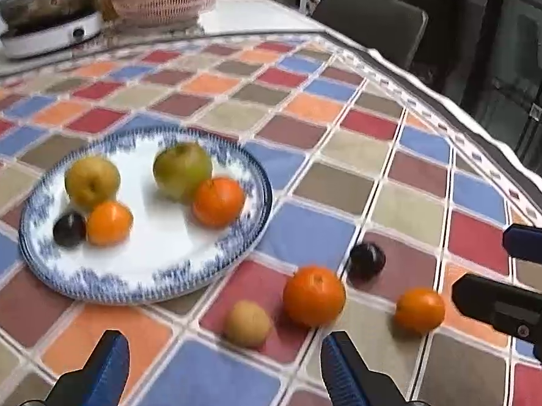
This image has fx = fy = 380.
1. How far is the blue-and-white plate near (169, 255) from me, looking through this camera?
27.7 cm
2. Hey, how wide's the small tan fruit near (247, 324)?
2.7 cm
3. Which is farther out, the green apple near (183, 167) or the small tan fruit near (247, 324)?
the green apple
